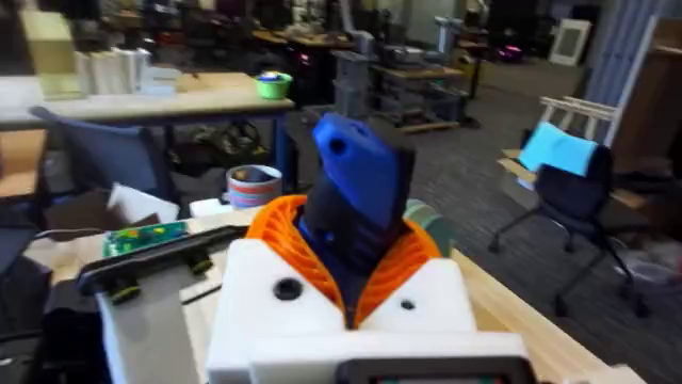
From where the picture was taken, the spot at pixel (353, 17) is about 15.0 feet away.
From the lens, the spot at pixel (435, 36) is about 17.2 feet away.
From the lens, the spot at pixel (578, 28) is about 19.8 feet away.
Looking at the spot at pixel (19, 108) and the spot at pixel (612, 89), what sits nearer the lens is the spot at pixel (19, 108).
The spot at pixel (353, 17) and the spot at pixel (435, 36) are 4.3 feet apart.
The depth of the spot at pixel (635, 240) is 8.6 feet.
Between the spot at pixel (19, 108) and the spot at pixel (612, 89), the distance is 14.1 feet.
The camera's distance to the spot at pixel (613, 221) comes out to 6.6 feet.
